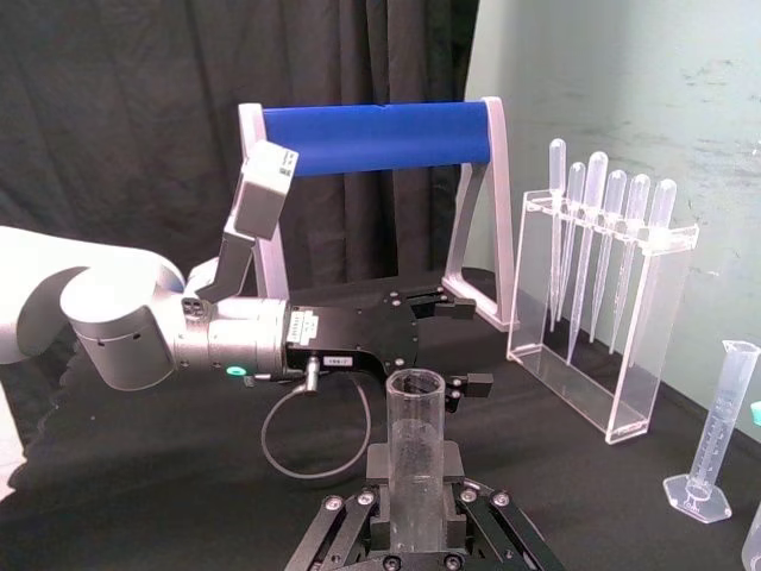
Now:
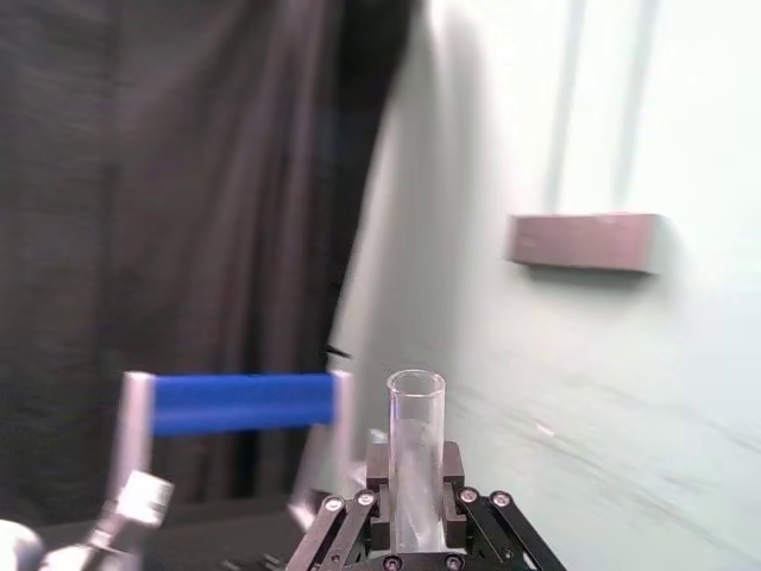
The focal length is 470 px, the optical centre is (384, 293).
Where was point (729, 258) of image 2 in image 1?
out of view
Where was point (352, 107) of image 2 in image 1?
out of view
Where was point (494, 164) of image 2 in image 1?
out of view
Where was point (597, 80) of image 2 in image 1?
out of view
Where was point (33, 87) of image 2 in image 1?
out of view
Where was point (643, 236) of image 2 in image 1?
out of view
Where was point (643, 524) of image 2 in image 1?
out of view
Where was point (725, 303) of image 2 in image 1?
out of view
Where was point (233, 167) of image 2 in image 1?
out of view
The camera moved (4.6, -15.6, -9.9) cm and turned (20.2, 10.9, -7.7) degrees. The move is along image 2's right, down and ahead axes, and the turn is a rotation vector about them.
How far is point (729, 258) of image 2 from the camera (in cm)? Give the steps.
Same point in image 1: out of view, so can't triangulate
Depth by eye ~ 62.3 cm
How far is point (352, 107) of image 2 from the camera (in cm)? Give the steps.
Same point in image 1: out of view, so can't triangulate
Depth by eye ~ 118.3 cm
